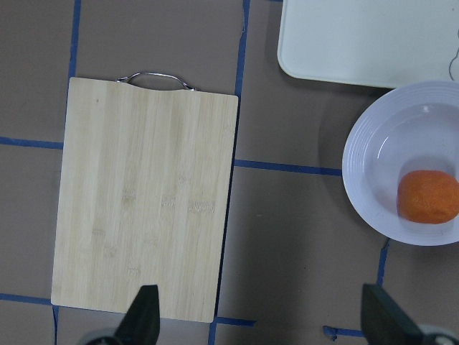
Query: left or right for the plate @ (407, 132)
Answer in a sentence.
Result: Relative to the end effector, the plate @ (407, 132) falls on the right.
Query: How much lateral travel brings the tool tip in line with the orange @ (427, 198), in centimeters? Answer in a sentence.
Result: The horizontal offset in the image from the tool tip to the orange @ (427, 198) is 24.7 cm to the right.
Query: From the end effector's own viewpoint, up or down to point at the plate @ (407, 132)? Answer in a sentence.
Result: In the camera picture, the jaws need to travel toward the plate @ (407, 132) by going up.
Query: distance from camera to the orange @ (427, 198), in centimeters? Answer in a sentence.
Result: The depth of the orange @ (427, 198) is 43.8 cm.
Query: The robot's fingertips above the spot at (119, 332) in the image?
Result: Yes.
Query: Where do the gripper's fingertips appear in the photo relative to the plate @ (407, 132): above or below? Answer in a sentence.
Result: In the photo, the gripper's fingertips are below the plate @ (407, 132).
